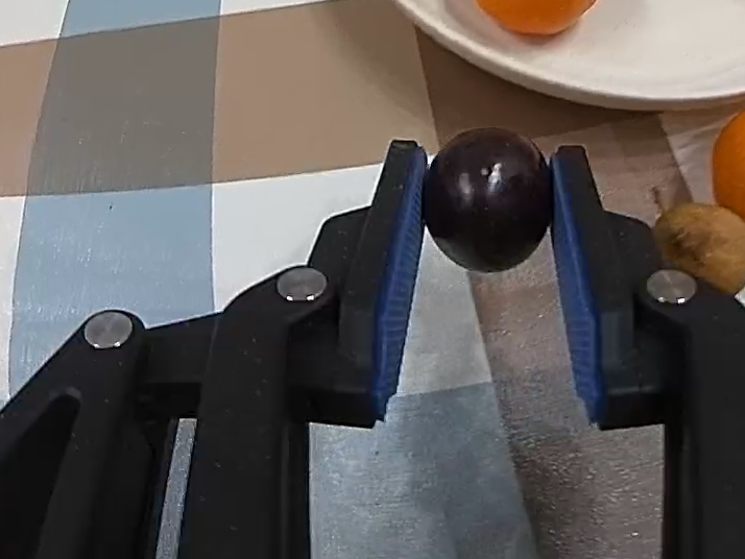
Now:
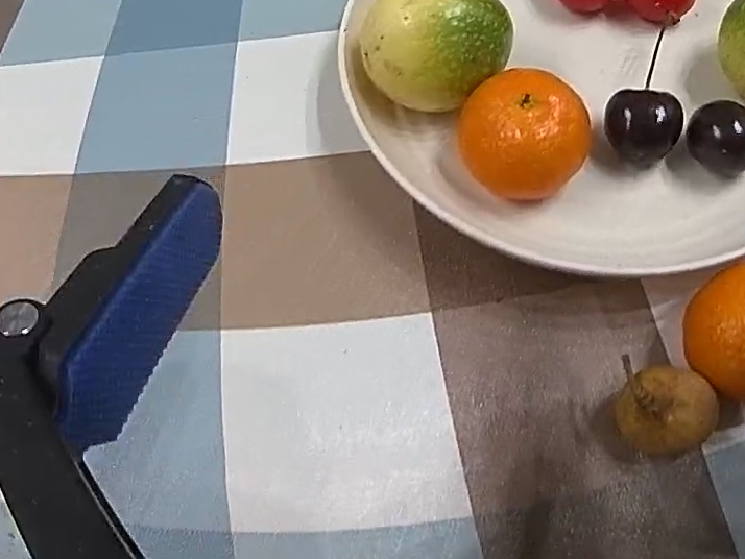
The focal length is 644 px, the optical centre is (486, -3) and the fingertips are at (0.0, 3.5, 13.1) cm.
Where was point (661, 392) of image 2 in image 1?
[697, 227]
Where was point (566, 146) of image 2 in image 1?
out of view
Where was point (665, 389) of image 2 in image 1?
[700, 224]
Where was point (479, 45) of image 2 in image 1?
out of view
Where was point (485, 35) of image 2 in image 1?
out of view
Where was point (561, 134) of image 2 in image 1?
out of view
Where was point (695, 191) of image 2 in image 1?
[714, 31]
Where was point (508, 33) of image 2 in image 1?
out of view
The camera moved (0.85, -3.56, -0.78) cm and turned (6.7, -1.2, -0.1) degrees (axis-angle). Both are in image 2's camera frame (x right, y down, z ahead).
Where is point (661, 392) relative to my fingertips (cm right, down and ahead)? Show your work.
Match in image 1: (697, 227)
Lens distortion: too large to triangulate
Depth by eye ≈ 15.7 cm
Right of the camera ≈ 5.1 cm
Down from the camera ≈ 11.6 cm
Offset = (right, down, depth) − fingertips = (5.1, 11.6, 15.7) − (0.0, 3.5, 13.1) = (5.1, 8.1, 2.6) cm
Would the fingertips close on that exact spot? no
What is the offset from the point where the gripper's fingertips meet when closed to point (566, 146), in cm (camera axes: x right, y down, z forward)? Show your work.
Match in image 1: out of view, so can't triangulate
Depth by eye ≈ 21.8 cm
Right of the camera ≈ 2.7 cm
Down from the camera ≈ 5.2 cm
Offset = (right, down, depth) − fingertips = (2.7, 5.2, 21.8) − (0.0, 3.5, 13.1) = (2.7, 1.7, 8.7) cm
Would the fingertips close on that exact spot? no
